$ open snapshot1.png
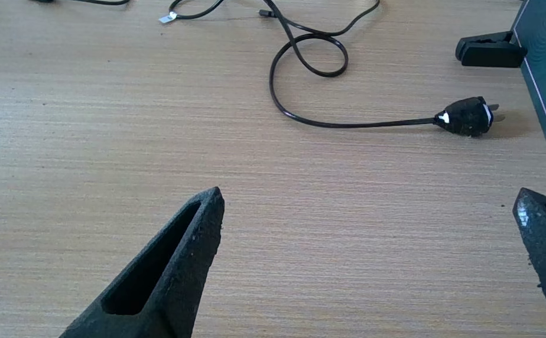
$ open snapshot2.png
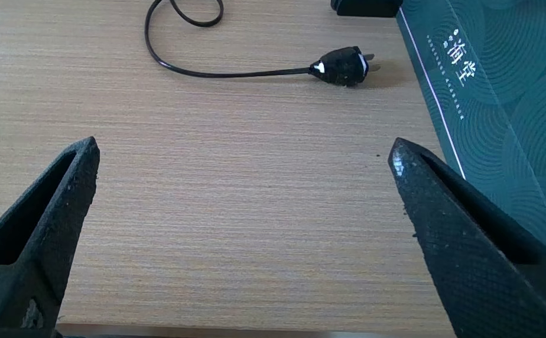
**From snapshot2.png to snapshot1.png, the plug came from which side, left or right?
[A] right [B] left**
[B] left

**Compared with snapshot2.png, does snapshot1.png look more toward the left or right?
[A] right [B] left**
[B] left

